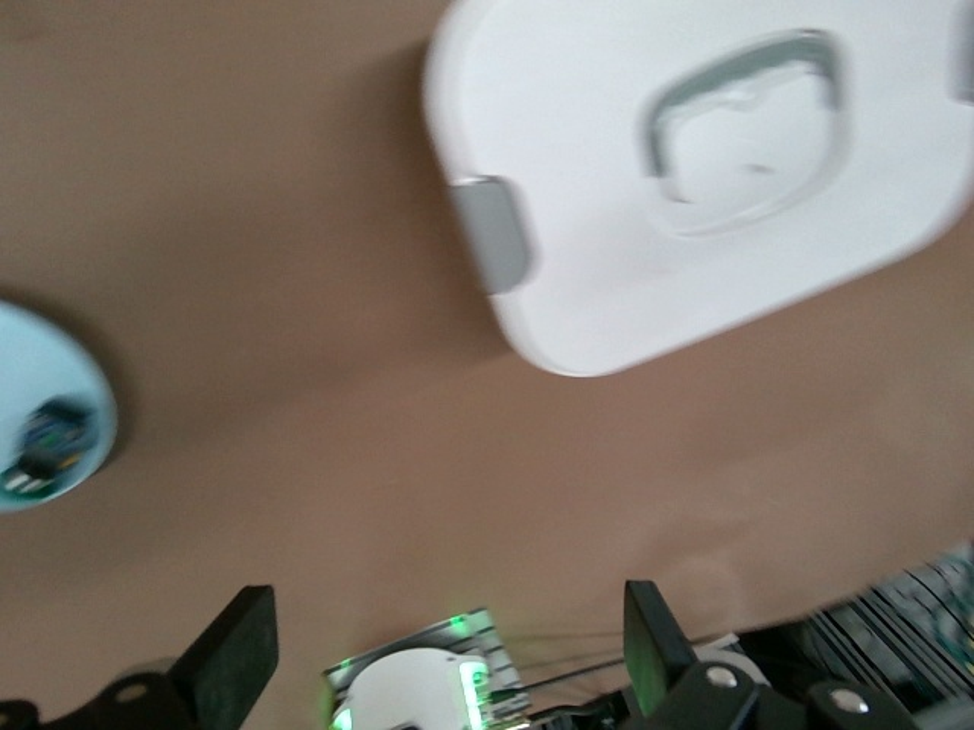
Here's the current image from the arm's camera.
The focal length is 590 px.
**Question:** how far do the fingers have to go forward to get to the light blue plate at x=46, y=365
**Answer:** About 11.5 inches along the axis.

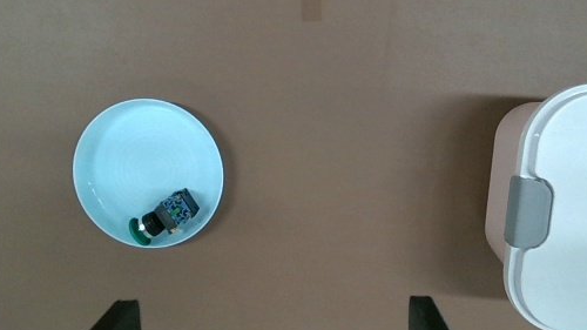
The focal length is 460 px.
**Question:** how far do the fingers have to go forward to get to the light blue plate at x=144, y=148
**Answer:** About 15.8 inches along the axis.

